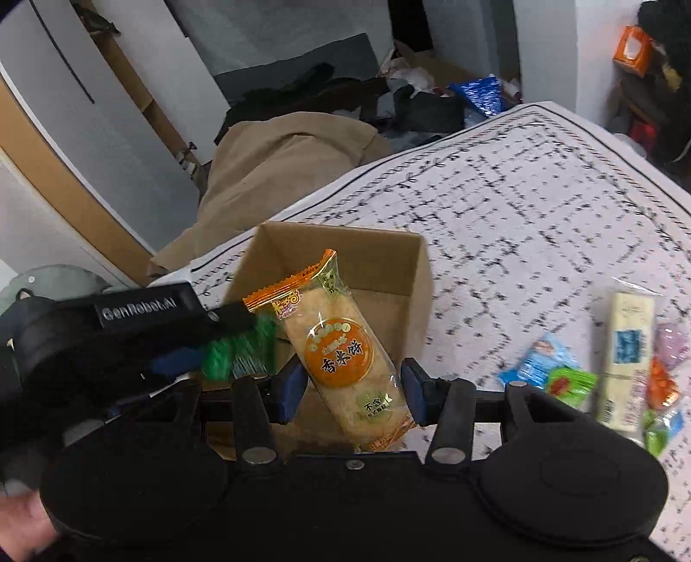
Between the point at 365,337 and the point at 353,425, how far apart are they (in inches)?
1.48

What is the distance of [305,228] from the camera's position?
274mm

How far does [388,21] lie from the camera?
1.348 metres

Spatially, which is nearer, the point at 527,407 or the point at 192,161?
the point at 527,407

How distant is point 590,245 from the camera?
0.898 feet

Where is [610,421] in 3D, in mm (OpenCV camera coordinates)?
(197, 104, 170)

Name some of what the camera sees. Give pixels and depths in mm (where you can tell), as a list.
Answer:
- blue packet (540, 359): 230 mm
- long rice cracker packet (341, 346): 127 mm
- brown blanket (281, 164): 616 mm
- long white packet (629, 354)
- bed (540, 194): 332 mm
- cardboard box (346, 255): 286 mm

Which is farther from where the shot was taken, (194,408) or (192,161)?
(192,161)

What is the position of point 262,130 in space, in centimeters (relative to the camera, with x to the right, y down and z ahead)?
(-24.9, -42.2, 78.1)

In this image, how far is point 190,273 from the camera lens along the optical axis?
453 millimetres

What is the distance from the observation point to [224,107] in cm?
139.4

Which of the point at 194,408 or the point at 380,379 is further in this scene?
the point at 380,379

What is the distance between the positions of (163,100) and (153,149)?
0.453 m

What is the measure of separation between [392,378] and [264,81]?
5.758 ft

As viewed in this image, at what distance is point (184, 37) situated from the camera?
102.9 centimetres

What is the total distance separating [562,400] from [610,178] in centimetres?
30.2

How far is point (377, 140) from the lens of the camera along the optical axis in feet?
2.755

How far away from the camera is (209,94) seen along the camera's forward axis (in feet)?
4.302
